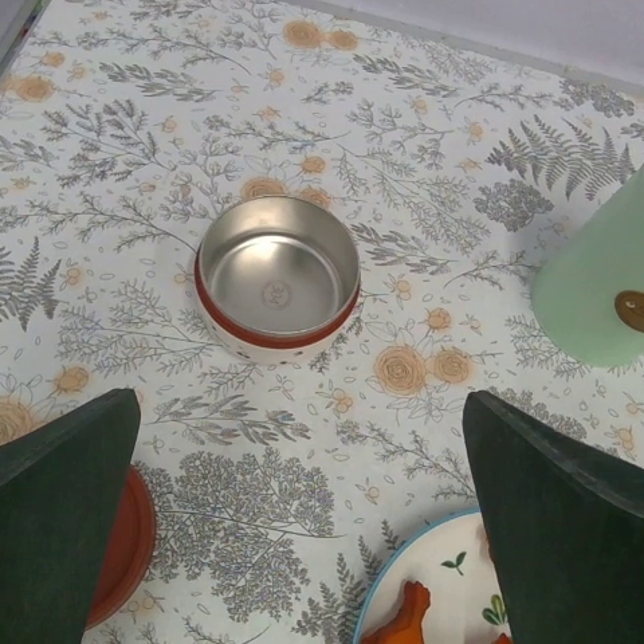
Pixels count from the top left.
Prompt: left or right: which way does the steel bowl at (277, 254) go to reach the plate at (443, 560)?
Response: Right

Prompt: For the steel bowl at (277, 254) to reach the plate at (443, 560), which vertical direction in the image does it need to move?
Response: Down

